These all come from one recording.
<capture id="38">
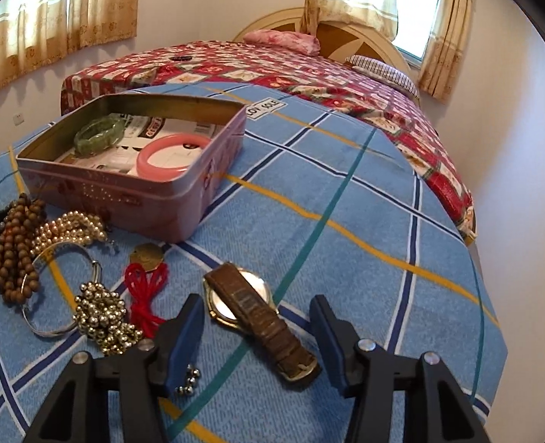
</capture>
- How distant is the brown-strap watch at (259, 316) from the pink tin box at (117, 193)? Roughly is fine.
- It comes to 11 cm.
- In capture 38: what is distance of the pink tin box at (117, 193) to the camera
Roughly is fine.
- About 12 cm.
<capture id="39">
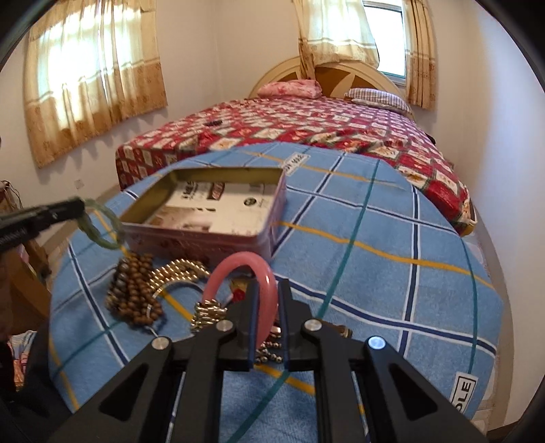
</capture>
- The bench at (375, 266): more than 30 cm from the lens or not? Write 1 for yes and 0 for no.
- 0
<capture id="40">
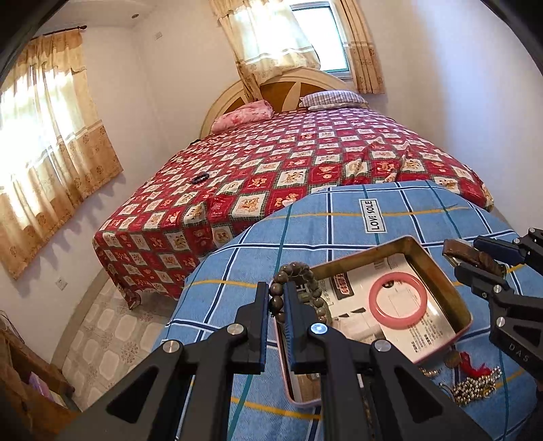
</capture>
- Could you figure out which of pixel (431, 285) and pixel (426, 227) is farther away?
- Pixel (426, 227).
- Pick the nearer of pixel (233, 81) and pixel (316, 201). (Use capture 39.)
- Pixel (316, 201) sits closer.
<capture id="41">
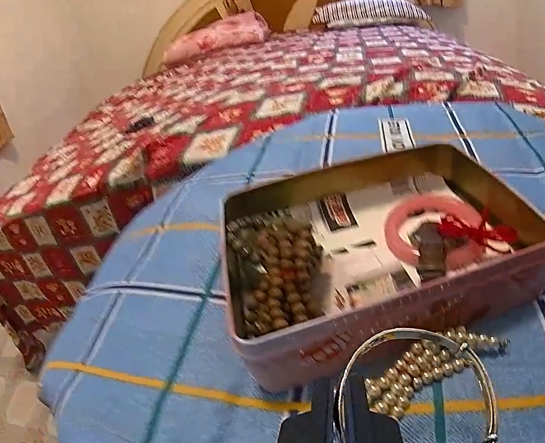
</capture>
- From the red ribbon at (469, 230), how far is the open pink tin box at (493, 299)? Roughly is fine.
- ~6 cm
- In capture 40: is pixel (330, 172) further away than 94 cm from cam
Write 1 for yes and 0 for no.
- 0
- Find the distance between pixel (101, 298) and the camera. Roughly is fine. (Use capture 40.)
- It's roughly 126 cm from the lens.
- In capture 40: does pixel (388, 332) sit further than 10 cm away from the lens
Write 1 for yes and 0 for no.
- 1
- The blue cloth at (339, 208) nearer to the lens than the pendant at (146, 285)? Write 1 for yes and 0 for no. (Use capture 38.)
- 0
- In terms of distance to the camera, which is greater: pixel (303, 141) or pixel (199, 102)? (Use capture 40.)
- I'd go with pixel (199, 102).
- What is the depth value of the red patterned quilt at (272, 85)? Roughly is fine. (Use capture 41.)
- Approximately 75 cm.
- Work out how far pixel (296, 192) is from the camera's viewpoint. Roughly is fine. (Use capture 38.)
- 20 cm from the camera.
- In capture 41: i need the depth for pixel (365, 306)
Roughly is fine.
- Looks like 16 cm.
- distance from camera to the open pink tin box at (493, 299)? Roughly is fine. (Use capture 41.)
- Somewhere near 17 cm.
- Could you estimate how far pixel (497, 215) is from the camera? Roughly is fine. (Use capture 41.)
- Maybe 23 cm.
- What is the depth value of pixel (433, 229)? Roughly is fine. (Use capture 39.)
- Estimated at 21 cm.
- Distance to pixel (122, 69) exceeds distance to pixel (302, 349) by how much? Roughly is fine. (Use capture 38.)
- by 46 cm
